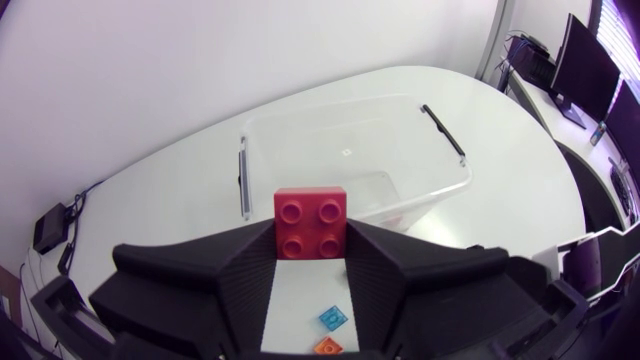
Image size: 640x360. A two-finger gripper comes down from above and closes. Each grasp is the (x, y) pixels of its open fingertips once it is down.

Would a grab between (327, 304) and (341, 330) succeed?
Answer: Yes

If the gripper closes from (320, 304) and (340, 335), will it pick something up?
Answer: Yes

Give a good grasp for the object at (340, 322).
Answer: [[319, 328], [346, 307]]

